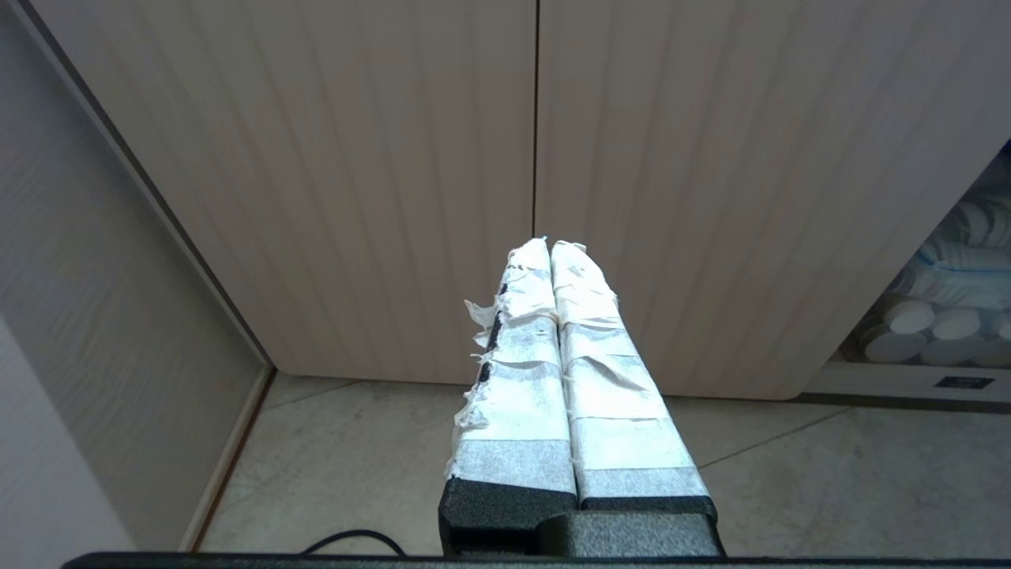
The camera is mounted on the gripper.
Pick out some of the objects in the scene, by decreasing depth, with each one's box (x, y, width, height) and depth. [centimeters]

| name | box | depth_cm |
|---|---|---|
| white plastic cup stack | [860, 324, 66, 40] | 79.9 |
| white plastic cup stack | [920, 334, 66, 32] | 79.3 |
| white plastic cup stack | [930, 308, 50, 33] | 74.8 |
| white plastic cup stack | [878, 296, 57, 38] | 74.4 |
| beige wooden cabinet | [0, 2, 269, 567] | 62.7 |
| beige wooden cabinet | [33, 0, 978, 398] | 51.0 |

